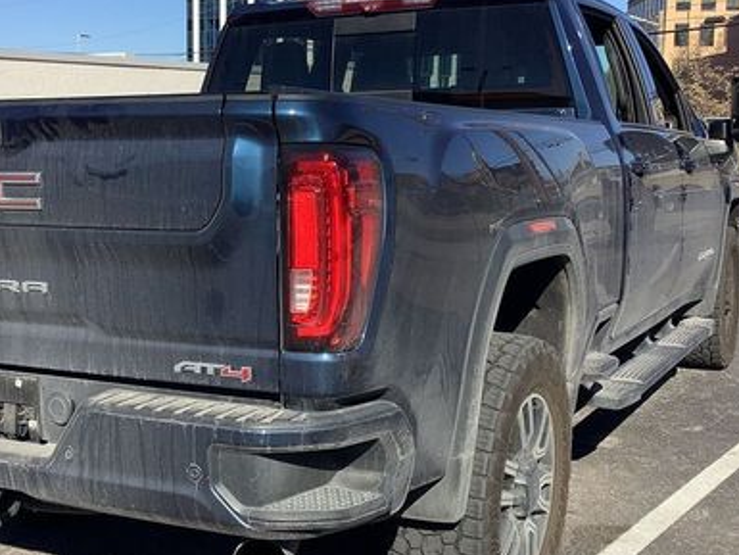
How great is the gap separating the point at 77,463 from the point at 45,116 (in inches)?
35.5

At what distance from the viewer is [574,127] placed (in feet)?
13.0

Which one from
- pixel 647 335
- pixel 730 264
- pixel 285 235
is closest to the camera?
pixel 285 235

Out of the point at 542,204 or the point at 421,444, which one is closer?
the point at 421,444

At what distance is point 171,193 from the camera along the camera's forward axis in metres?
2.57

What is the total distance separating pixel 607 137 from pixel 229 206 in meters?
2.25

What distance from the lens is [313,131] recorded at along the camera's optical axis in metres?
2.46

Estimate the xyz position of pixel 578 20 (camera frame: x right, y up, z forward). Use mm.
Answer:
(887, 1097, 4623)

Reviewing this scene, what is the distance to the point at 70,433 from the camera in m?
2.69

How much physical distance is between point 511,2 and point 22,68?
974 inches

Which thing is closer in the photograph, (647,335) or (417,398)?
(417,398)

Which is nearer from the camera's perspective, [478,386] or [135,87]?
[478,386]

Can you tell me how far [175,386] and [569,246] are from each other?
157 centimetres

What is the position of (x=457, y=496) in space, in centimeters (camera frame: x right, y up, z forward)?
(24, -60, 299)

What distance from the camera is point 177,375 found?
264cm

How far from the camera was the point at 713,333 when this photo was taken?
22.1 feet

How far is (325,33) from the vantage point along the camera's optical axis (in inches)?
195

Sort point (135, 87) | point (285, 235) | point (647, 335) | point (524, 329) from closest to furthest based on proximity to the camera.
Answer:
point (285, 235)
point (524, 329)
point (647, 335)
point (135, 87)

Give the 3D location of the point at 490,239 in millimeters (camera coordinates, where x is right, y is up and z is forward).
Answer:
(339, 109, 3048)

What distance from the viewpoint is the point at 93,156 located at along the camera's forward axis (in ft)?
8.71

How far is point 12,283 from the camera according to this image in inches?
111

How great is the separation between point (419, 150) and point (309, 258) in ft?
1.51

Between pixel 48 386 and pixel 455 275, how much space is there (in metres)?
1.13
